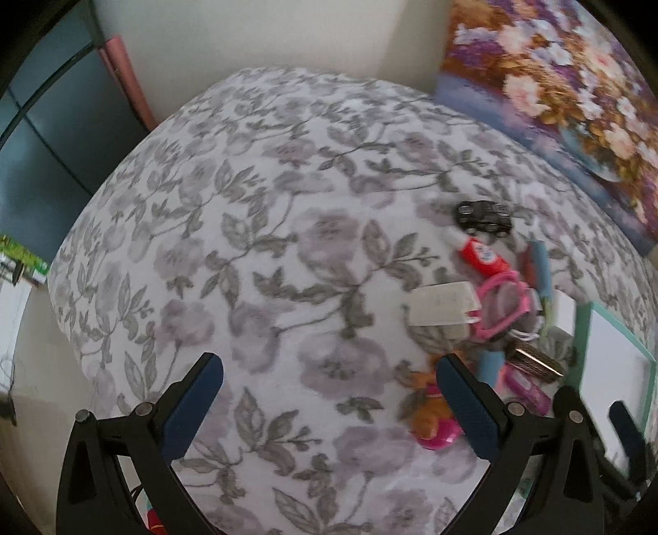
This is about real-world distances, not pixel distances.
the spot at column 335, row 477 / the spot at column 418, row 317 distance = 0.149 m
depth at the spot at column 372, row 366 = 0.196 m
the spot at column 335, row 477 depth value = 0.162 m
the spot at column 305, row 282 z-depth = 0.227 m
the spot at column 320, row 313 camera range = 0.215 m
the spot at column 168, row 142 or the spot at column 361, row 403 farther away = The spot at column 168, row 142
